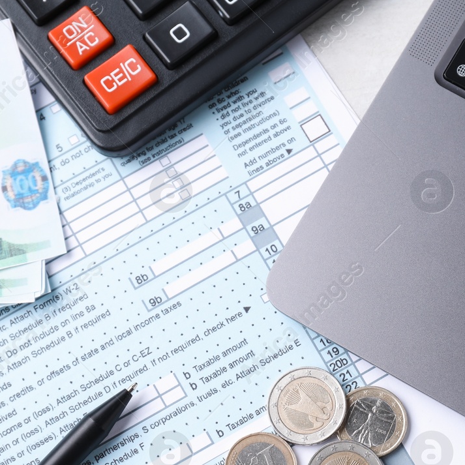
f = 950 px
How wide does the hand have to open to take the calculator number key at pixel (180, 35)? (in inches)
0.7 in

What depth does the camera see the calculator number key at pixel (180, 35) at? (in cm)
30.0 cm

